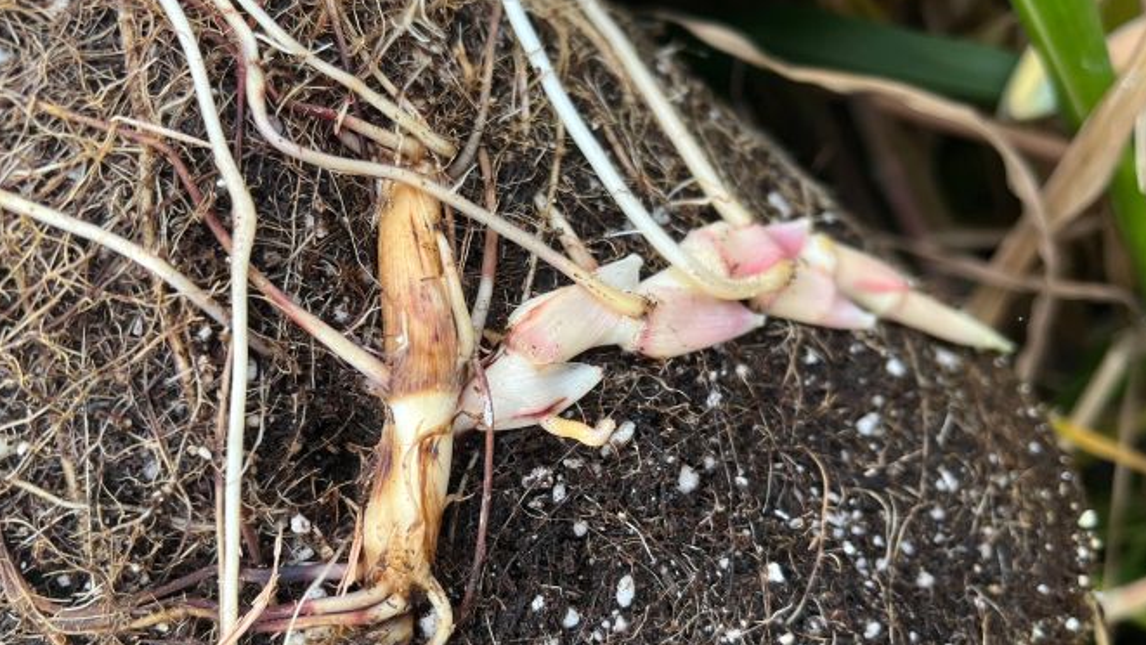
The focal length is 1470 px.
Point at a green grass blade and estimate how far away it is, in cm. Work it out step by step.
Location: (878, 49)
Opposite edges: (718, 18), (1006, 77)
Span in pixels = sqrt((1006 - 718)^2 + (77 - 18)^2) = 294 px
True span ≈ 5.6 cm
Distance = focal length * true span / span in pixels = 1470 * 5.6 / 294 = 28.0 cm
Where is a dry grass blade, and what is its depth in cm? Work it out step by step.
Location: (904, 99)
Opposite edges: (668, 16), (1046, 203)
Span in pixels = sqrt((1046 - 668)^2 + (203 - 16)^2) = 422 px
True span ≈ 7.4 cm
Distance = focal length * true span / span in pixels = 1470 * 7.4 / 422 = 25.8 cm
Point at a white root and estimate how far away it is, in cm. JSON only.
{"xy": [642, 82], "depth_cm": 23.0}
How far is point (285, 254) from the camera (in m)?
0.204
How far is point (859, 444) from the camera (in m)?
0.227
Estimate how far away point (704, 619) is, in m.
0.213
